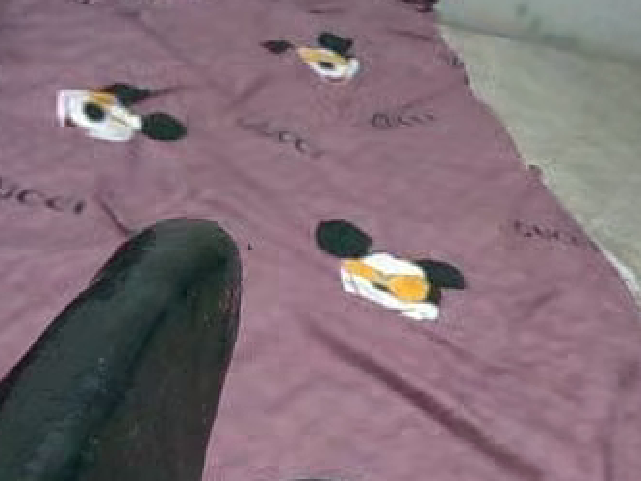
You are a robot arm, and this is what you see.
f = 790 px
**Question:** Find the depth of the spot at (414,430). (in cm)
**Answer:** 56.2

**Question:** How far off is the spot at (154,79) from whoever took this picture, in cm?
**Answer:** 91.7

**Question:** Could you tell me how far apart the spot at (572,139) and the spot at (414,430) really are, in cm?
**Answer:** 71.7

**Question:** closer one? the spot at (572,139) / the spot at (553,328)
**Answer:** spot at (553,328)

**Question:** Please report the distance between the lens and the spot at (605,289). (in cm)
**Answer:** 76.8

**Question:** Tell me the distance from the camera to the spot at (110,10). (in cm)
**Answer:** 102.5

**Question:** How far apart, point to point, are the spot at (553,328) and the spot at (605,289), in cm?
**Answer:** 11.3

